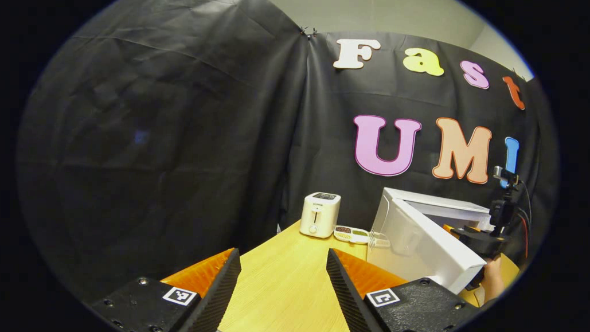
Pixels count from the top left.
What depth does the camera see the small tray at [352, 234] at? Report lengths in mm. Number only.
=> 651
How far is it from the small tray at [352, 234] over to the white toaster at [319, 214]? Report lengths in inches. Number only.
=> 7.9
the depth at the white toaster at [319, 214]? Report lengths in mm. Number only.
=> 587
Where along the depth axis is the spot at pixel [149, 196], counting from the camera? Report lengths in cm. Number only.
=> 34.2
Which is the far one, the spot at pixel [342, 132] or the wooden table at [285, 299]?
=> spot at pixel [342, 132]
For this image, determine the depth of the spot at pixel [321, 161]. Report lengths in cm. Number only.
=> 86.1
